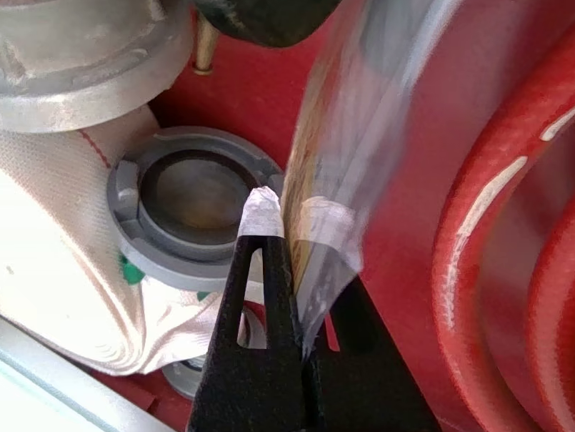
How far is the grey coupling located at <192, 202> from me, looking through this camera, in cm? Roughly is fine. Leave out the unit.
25
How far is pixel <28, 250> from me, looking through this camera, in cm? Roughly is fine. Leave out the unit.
27
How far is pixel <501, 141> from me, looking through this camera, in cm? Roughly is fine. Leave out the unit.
15
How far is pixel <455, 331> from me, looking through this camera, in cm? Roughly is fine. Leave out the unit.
20
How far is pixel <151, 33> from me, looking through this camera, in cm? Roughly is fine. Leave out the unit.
17
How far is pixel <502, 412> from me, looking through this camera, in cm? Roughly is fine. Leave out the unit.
21
